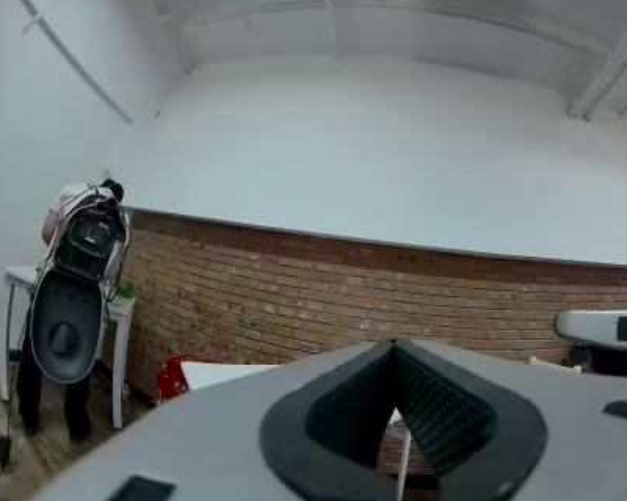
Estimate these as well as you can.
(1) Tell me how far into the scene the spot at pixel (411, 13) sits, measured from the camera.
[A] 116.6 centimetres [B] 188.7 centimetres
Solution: [A]
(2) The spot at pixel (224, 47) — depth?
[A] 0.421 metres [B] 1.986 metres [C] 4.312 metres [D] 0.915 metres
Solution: [B]
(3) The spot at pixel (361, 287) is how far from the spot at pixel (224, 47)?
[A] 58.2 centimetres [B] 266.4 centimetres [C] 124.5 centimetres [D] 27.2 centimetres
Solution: [B]
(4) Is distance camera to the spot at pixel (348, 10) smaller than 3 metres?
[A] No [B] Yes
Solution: [B]
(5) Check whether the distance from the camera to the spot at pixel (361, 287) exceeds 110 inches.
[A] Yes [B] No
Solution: [B]
